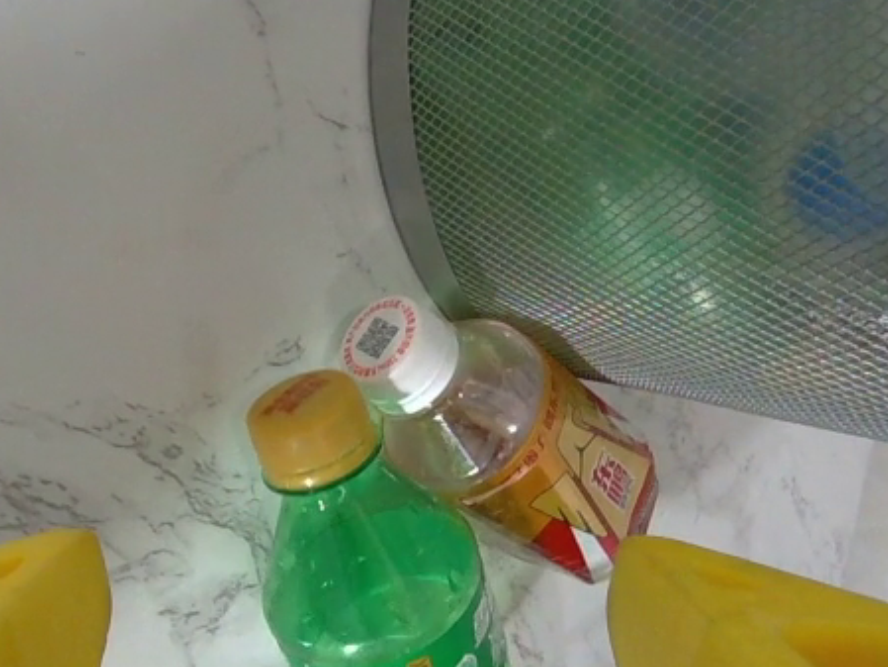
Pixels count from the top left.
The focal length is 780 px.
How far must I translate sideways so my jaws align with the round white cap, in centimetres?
1.0 to the right
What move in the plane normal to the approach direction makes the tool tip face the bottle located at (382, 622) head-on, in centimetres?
0.5 to the right and 8.0 down
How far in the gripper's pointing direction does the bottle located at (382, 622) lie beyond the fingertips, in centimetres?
6.0
